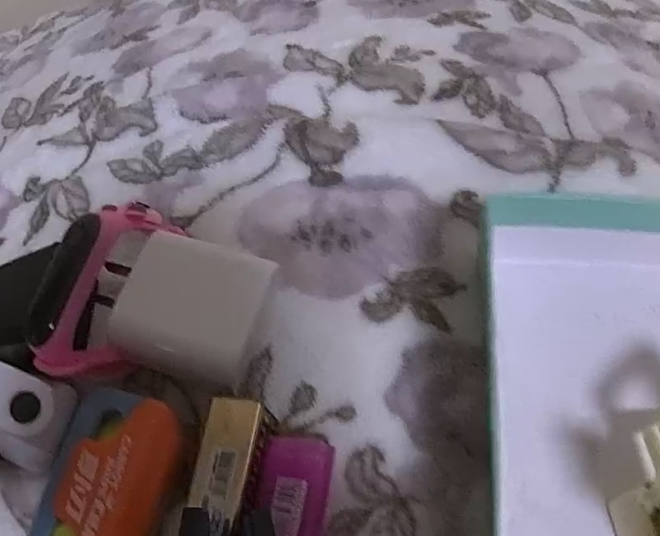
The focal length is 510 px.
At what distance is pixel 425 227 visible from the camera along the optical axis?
0.582ft

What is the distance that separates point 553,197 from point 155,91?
0.689 feet

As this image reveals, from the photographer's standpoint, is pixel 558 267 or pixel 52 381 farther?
pixel 558 267

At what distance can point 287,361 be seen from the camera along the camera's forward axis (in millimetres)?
157

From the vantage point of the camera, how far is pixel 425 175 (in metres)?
0.190

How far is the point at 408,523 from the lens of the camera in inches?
4.91

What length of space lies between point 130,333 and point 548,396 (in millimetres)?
123

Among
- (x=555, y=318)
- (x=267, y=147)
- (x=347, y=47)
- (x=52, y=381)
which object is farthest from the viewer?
(x=347, y=47)

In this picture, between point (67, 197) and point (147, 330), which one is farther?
point (67, 197)

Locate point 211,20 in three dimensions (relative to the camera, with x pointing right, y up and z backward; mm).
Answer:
(-65, 164, -295)

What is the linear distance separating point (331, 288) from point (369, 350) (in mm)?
26

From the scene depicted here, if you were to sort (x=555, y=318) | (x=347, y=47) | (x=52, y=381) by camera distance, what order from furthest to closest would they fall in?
1. (x=347, y=47)
2. (x=555, y=318)
3. (x=52, y=381)

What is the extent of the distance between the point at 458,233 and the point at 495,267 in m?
0.020

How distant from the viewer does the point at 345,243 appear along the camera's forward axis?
0.178 metres

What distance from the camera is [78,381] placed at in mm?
138

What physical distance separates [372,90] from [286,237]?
0.292 ft

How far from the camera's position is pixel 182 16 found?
310 millimetres

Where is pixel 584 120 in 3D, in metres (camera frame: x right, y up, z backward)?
(0.115, 0.071, -0.199)

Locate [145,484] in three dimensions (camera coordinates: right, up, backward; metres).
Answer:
(-0.049, -0.058, -0.121)

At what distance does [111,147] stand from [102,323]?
0.130 m

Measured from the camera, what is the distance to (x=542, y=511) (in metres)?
0.119

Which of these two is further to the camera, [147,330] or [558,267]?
[558,267]

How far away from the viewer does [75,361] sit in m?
0.132
